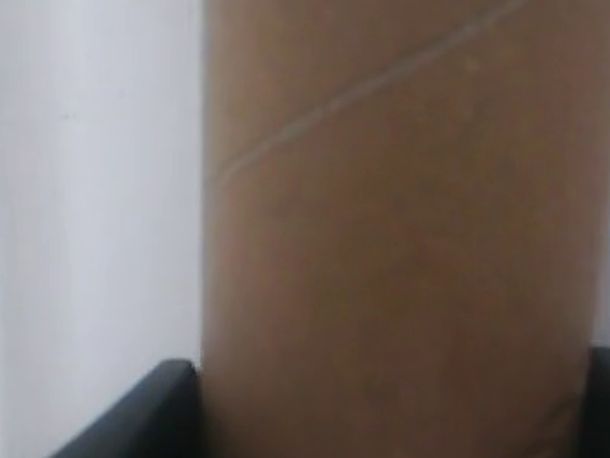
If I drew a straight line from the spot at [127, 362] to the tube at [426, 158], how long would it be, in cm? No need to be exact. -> approx 11 cm
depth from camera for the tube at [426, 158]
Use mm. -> About 93 mm from the camera.
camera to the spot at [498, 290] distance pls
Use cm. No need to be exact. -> 10 cm, roughly.
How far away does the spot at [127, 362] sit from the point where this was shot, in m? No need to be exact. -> It's roughly 0.19 m from the lens.
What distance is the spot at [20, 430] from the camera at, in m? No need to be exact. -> Around 0.20 m.
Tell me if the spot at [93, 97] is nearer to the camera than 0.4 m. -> Yes
